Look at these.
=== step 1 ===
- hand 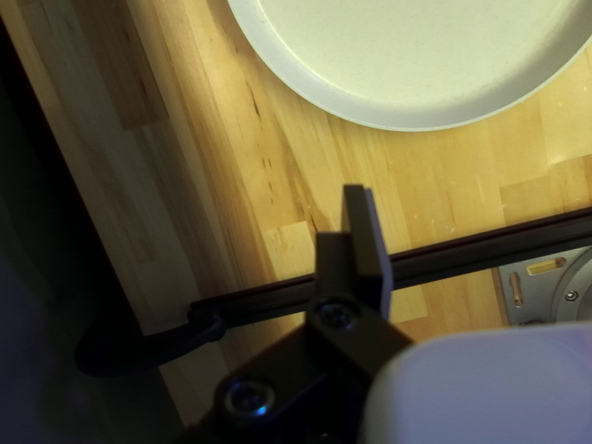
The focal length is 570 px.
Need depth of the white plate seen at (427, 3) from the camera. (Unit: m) 0.358
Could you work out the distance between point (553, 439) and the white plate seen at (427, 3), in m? 0.339
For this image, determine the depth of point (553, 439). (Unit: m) 0.065
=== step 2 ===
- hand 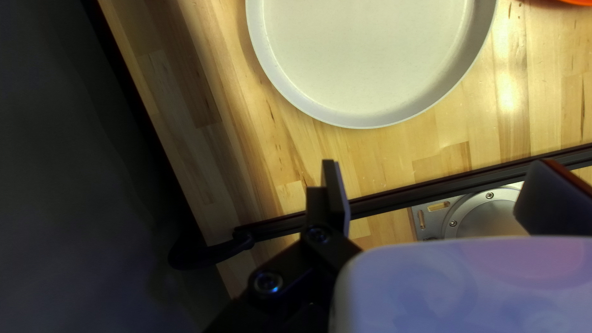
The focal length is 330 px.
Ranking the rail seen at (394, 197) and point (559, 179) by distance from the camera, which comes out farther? rail seen at (394, 197)
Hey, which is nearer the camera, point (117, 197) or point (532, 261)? point (532, 261)
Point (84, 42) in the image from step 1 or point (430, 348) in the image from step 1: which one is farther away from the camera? point (84, 42) in the image from step 1
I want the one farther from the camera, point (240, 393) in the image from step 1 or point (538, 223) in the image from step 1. point (538, 223) in the image from step 1
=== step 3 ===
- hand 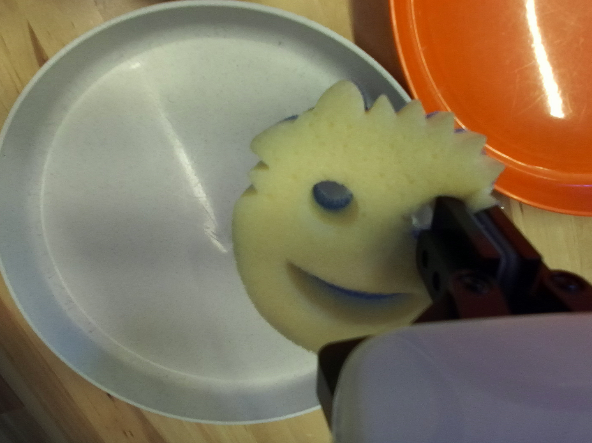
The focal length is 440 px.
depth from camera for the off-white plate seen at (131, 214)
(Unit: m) 0.253
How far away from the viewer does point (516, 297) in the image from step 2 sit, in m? 0.066
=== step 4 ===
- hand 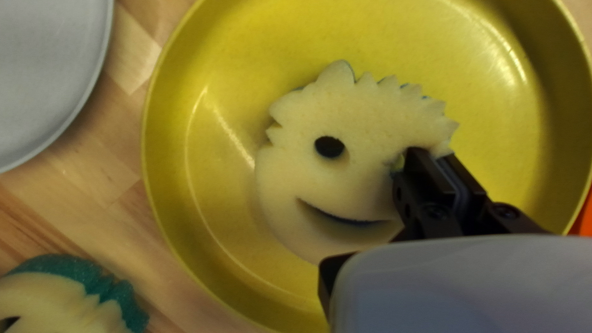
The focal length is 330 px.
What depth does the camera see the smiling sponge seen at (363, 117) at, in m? 0.144
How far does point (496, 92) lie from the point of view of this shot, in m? 0.189
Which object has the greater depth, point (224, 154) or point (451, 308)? point (224, 154)
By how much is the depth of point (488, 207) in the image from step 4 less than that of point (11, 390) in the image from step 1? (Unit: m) 0.299
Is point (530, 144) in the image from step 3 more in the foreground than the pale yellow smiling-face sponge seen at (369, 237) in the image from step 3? no
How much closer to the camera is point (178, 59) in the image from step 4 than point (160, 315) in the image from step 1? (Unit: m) 0.281
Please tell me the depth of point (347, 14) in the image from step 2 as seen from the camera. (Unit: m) 0.347
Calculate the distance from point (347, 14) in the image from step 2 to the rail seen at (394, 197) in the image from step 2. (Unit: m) 0.223
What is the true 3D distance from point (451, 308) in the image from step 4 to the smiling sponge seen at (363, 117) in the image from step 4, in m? 0.096
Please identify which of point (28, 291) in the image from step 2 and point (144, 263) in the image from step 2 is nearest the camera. point (28, 291) in the image from step 2
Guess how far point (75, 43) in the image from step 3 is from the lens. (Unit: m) 0.205
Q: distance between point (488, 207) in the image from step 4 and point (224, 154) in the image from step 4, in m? 0.142
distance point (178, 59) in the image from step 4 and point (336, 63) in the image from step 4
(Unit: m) 0.085
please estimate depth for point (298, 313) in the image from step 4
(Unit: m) 0.226
